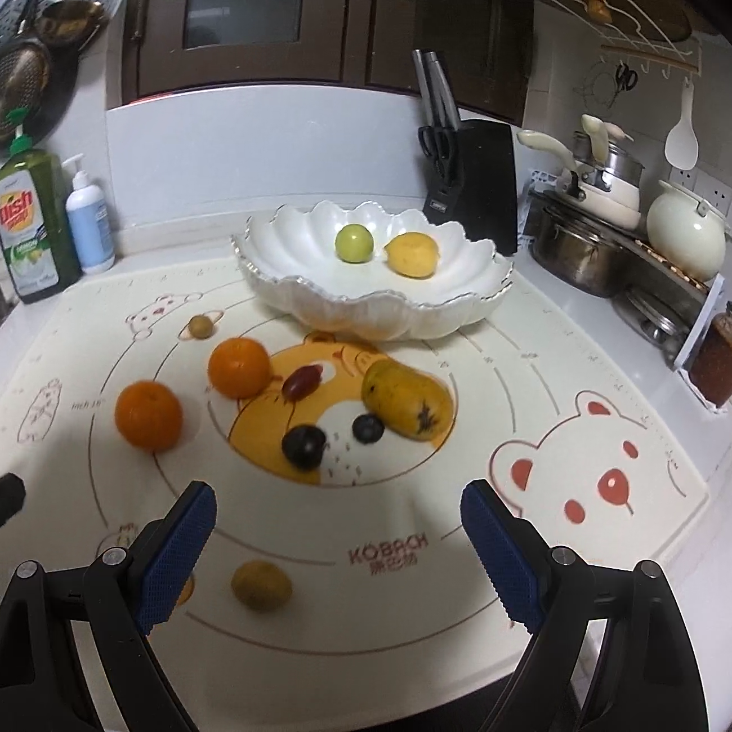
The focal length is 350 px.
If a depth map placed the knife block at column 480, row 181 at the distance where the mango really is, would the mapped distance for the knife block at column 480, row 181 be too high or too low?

too low

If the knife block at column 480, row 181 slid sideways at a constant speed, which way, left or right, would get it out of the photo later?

left

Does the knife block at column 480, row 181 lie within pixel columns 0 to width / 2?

no

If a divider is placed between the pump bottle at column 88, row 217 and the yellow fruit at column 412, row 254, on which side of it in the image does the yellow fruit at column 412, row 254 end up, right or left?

right

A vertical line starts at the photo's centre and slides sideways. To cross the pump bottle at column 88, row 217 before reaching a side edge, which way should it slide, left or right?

left

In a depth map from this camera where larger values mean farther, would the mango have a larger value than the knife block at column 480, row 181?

no

